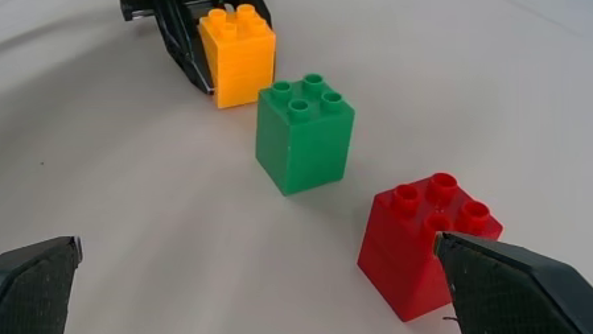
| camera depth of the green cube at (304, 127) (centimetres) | 21.4 |
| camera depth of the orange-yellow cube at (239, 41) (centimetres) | 26.4 |
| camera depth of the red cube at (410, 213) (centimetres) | 17.5 |
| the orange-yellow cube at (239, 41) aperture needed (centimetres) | 3.5 |
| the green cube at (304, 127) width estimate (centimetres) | 4.3 |
